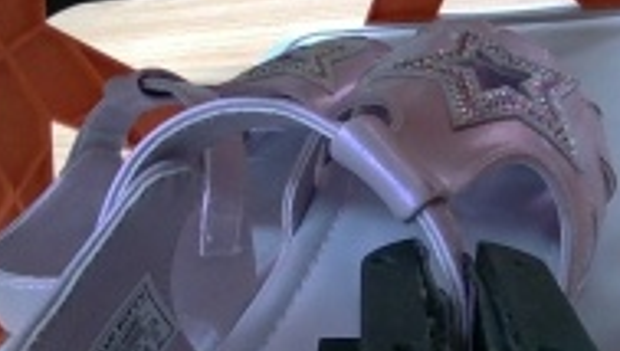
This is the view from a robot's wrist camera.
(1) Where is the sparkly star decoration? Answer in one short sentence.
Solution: The sparkly star is on the front of the pink shoe.
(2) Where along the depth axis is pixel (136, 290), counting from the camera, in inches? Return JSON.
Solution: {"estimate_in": 6.1}
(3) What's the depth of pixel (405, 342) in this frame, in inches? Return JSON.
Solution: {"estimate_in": 3.0}
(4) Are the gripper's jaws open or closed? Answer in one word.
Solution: Closed
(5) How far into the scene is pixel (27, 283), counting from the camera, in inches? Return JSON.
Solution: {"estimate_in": 6.7}
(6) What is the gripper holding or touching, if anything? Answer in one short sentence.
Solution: The gripper is holding the strap of a sandal.
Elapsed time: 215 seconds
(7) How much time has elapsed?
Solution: 215 seconds
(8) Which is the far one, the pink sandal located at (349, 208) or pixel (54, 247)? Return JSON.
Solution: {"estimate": "pixel (54, 247)"}
